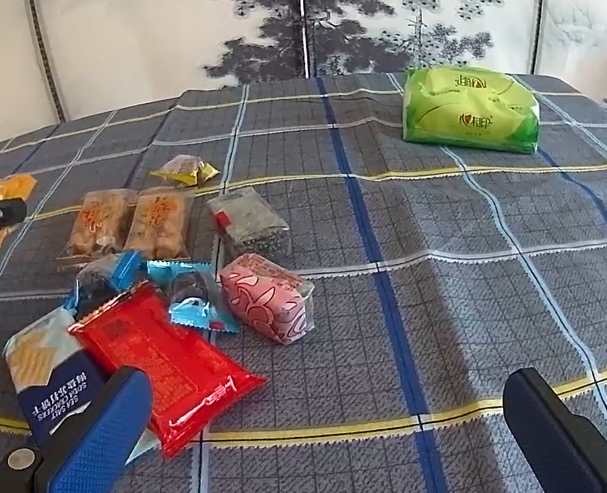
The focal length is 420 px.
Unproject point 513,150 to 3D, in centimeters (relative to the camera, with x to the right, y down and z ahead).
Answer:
(20.5, -9.5, 36.2)

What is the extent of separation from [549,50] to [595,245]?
701 mm

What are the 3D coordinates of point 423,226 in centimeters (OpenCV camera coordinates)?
(8.3, -1.4, 27.9)

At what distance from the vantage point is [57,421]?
172 mm

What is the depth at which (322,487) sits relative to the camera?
0.523 feet

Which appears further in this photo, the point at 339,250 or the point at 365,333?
the point at 339,250

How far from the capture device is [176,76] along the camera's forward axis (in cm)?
68.6

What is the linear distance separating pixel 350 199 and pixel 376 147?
0.095 metres

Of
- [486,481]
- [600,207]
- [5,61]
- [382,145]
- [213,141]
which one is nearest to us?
[486,481]

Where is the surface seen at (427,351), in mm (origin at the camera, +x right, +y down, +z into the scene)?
(66, 56, 209)

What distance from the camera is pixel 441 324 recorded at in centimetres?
21.7

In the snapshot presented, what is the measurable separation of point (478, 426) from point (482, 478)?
27 millimetres

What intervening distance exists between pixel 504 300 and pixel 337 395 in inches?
4.68

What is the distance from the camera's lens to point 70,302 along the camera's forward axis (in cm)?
24.4

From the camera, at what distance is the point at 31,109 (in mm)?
688

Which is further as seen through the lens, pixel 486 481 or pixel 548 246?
pixel 548 246

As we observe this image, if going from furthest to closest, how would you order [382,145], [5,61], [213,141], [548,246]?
1. [5,61]
2. [213,141]
3. [382,145]
4. [548,246]

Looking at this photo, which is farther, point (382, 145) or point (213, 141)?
point (213, 141)

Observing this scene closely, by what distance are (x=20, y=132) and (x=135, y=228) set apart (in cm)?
68.9

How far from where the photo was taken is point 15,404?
0.195m

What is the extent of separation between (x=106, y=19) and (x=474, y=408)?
2.552ft

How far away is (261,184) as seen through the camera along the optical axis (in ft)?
1.128

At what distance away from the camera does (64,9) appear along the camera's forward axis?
0.574 m
